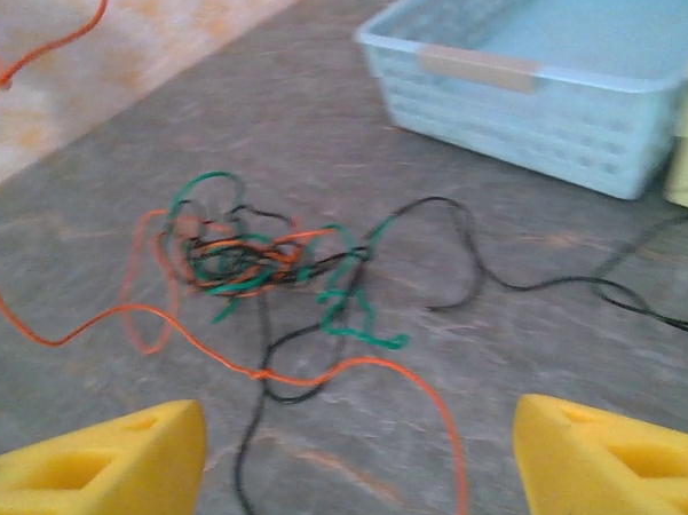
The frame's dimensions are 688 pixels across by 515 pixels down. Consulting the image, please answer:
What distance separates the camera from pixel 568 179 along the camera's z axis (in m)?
0.28

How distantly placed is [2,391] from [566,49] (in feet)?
1.66

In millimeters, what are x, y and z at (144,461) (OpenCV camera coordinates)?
(-31, 32, 71)

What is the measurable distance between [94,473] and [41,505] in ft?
0.04

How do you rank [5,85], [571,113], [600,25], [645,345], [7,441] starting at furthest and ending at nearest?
[5,85] → [600,25] → [7,441] → [571,113] → [645,345]

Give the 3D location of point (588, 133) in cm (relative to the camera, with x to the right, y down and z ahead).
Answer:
(13.4, -6.8, 23.9)

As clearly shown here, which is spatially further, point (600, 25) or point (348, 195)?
point (600, 25)

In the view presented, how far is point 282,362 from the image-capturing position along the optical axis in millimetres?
261

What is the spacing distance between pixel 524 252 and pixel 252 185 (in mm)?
229

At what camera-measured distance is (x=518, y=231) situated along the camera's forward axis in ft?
0.88

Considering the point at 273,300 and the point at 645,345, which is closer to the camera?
the point at 645,345

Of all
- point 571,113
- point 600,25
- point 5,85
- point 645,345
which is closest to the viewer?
point 645,345

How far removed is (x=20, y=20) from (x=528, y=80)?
1.831ft

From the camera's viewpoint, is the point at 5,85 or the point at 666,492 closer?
the point at 666,492

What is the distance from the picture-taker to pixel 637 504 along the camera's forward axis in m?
0.06

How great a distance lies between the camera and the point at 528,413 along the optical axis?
86 millimetres

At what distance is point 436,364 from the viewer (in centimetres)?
23.2

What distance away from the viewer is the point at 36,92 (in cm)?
53.9

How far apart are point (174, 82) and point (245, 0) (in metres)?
0.17

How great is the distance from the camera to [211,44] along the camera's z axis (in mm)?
635

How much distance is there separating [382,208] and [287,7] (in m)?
0.49

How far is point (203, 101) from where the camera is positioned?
522mm

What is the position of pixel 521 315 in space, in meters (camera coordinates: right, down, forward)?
(0.094, 0.031, 0.234)
